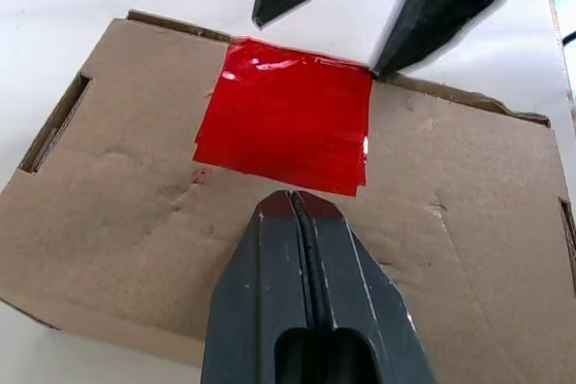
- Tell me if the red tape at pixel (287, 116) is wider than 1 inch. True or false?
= true
